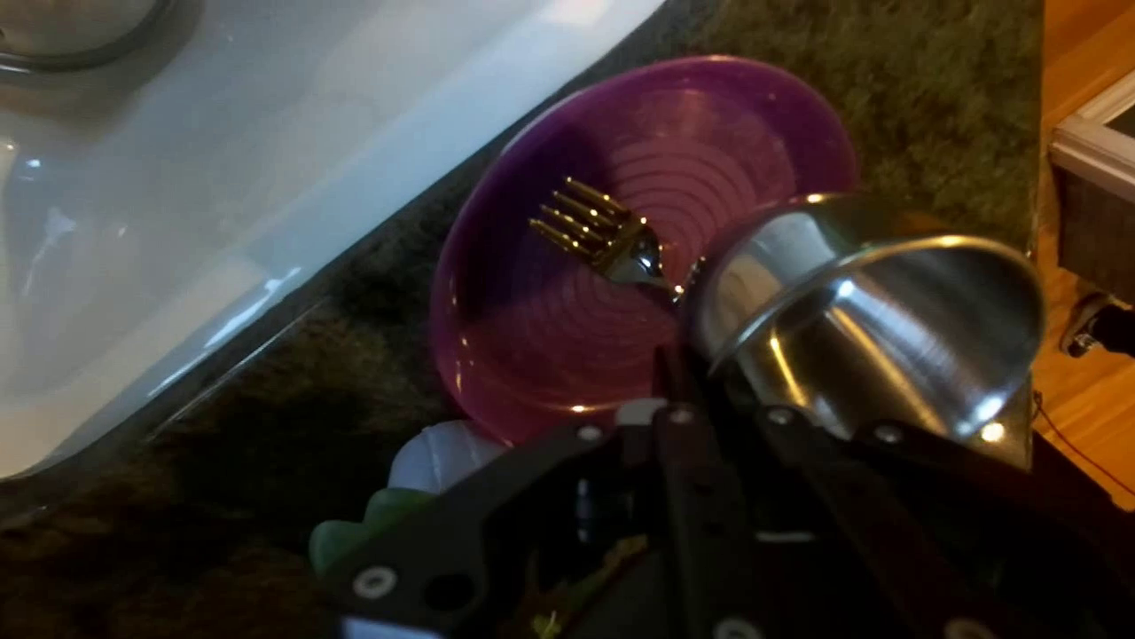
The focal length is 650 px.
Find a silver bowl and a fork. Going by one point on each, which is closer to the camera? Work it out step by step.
Silver bowl: pixel (873, 311), depth: about 18.8 cm
Fork: pixel (612, 240), depth: about 25.1 cm
Compare the depths: 18.8 < 25.1
Answer: silver bowl
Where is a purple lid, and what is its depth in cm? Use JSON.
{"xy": [550, 329], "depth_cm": 27.9}
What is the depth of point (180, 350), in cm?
25.5
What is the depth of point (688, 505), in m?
0.093
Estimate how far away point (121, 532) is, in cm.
27.2
